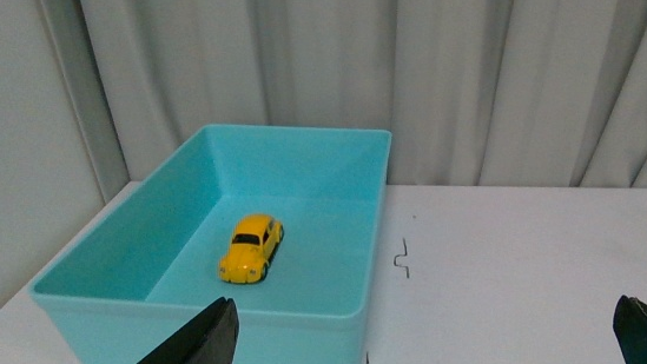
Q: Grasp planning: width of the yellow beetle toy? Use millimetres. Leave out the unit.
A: 40
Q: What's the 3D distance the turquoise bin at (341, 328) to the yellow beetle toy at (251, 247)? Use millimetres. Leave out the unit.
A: 190
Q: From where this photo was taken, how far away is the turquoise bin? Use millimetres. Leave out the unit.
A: 314
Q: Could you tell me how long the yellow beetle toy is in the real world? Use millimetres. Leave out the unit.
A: 78
